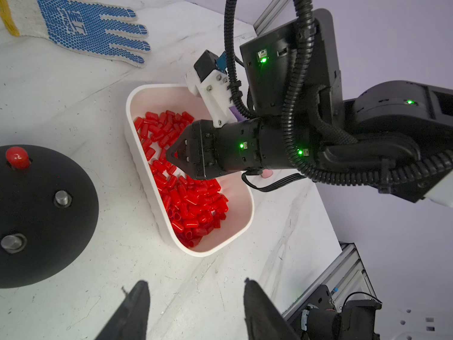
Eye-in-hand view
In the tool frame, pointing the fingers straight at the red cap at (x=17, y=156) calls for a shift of 13.1 cm to the left and 3.5 cm up.
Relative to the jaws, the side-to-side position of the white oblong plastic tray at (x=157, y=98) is 6.9 cm to the left.
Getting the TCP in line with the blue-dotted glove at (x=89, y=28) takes 18.8 cm to the left and 14.5 cm up.
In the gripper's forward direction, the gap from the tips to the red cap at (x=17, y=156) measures 7.3 cm.
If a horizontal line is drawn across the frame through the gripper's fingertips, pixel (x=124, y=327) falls below it.
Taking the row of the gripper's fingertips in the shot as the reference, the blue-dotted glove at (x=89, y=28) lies above it.
